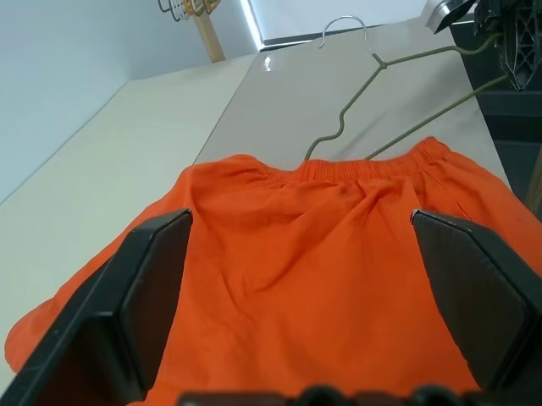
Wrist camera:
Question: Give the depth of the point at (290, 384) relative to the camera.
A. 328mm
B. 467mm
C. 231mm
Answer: C

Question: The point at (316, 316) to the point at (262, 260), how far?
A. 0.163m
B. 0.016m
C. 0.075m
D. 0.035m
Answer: C

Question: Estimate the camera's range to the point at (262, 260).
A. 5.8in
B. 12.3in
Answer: B

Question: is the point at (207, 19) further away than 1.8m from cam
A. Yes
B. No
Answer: B

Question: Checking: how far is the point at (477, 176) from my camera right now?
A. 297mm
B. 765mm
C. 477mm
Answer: A

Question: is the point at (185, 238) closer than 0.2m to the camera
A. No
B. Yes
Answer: B

